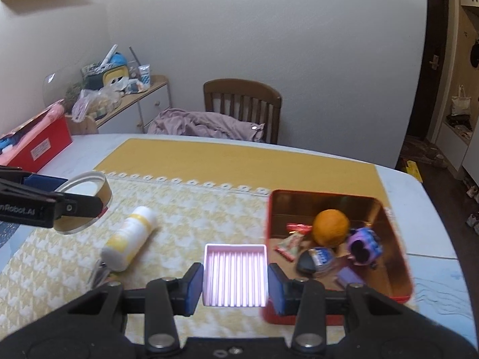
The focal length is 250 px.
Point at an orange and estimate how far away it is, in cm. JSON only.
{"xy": [330, 224], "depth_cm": 32.4}
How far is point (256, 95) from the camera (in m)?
1.03
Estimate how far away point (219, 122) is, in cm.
105.2
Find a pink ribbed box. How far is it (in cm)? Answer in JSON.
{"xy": [235, 269], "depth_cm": 15.2}
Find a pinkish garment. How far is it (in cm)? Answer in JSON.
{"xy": [171, 122], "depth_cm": 100.6}
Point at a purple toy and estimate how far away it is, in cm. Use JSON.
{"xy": [364, 245], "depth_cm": 29.2}
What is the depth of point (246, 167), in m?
0.52
